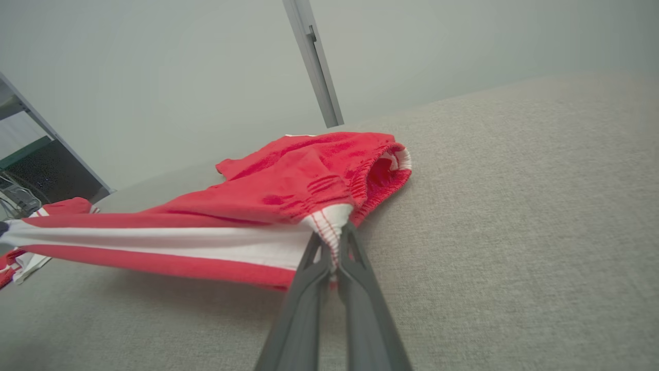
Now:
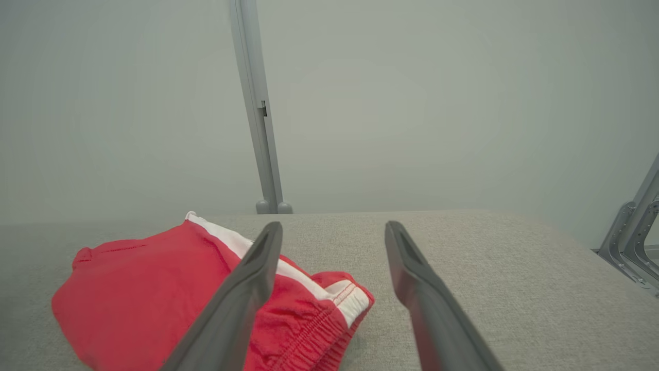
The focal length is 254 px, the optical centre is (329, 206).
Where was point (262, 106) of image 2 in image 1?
[311, 32]
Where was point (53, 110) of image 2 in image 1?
[140, 85]
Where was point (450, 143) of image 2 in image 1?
[515, 17]
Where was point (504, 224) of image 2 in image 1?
[579, 77]
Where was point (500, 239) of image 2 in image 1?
[574, 88]
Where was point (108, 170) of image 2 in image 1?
[195, 128]
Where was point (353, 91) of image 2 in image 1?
out of view
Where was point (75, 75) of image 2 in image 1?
[149, 47]
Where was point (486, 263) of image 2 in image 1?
[557, 106]
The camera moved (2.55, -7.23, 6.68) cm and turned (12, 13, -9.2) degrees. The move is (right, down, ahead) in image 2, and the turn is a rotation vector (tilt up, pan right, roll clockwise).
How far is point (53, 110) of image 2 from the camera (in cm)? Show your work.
Match in image 1: (140, 85)
Lens distortion: too large to triangulate
Estimated depth ≈ 61.6 cm
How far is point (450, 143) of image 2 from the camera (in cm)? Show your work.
Match in image 1: (515, 17)
Lens distortion: too large to triangulate
Estimated depth ≈ 61.4 cm
